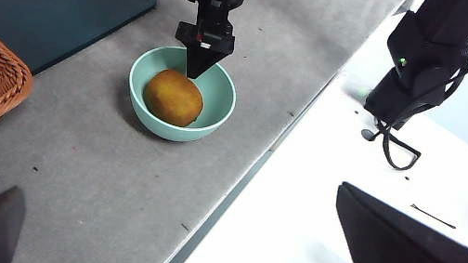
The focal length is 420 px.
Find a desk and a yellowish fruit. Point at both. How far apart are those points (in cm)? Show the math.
Desk: at (91, 188), depth ≈ 41.7 cm
Yellowish fruit: at (174, 97), depth ≈ 45.8 cm
Offset in the image plane ≈ 12.1 cm
Depth offset = 45.8 − 41.7 = 4.1 cm
Straight-line distance = √(offset in the image plane² + depth offset²) = √(12.1² + 4.1²) = 12.8 cm
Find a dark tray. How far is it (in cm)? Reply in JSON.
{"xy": [55, 1], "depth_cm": 56.8}
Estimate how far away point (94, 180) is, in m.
0.42
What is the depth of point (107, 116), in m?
0.48
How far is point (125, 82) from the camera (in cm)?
51.5
